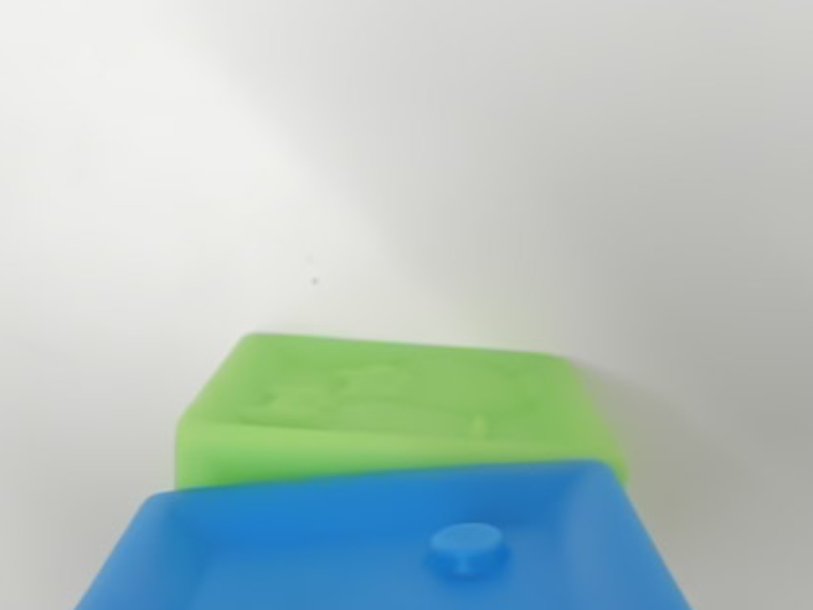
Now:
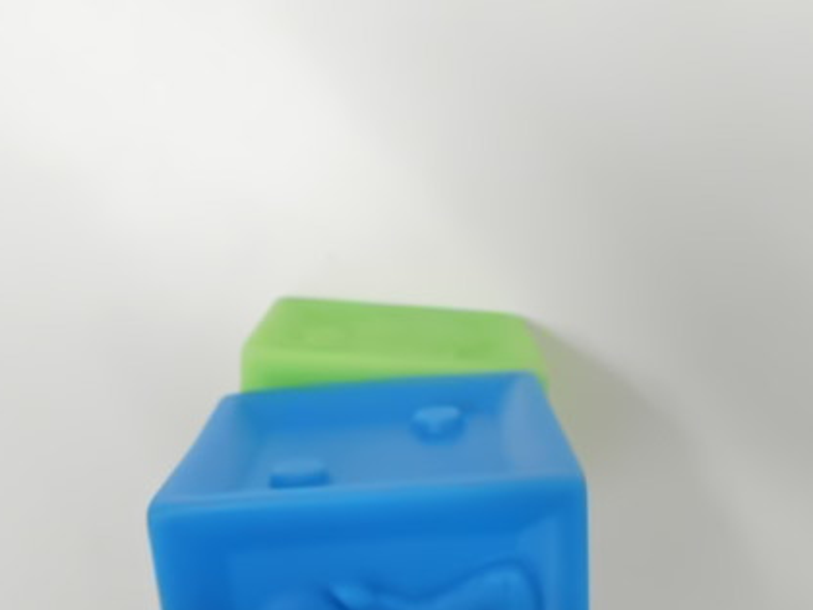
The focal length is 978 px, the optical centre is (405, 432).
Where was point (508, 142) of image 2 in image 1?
[549, 126]
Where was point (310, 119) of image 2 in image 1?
[281, 96]
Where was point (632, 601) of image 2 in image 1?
out of view
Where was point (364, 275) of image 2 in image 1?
[357, 306]
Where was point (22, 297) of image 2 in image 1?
out of view
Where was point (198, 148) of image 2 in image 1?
[130, 136]
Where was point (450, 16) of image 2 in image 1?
out of view
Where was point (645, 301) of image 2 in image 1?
[730, 336]
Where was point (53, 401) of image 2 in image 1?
out of view
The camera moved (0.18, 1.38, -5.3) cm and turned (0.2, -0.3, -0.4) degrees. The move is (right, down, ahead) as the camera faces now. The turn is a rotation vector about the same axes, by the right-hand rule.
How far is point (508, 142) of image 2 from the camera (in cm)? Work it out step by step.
In image 1: (549, 126)
Lens distortion: small
Without the rotation = (549, 126) rotated by (-0.2, 0.3, 0.4) degrees = (556, 131)
Shift in x = 556 − 508 = 48 px
Pixels from centre = 556 − 405 = 151 px
Depth = (focal length × move right − pixels from centre × move ahead) / shift = (978 × 0.18 − 151 × (-5.3)) / 48 = (176.04 − (-800.3)) / 48 = 976.34 / 48 = 20.3 cm
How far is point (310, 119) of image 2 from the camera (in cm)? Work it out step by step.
In image 1: (281, 96)
Lens distortion: small
Without the rotation = (281, 96) rotated by (-0.2, 0.3, 0.4) degrees = (289, 99)
Shift in x = 289 − 310 = -21 px
Pixels from centre = 289 − 405 = -116 px
Depth = (focal length × move right − pixels from centre × move ahead) / shift = (978 × 0.18 − (-116) × (-5.3)) / (-21) = (176.04 − 614.8) / (-21) = -438.76 / (-21) = 20.9 cm
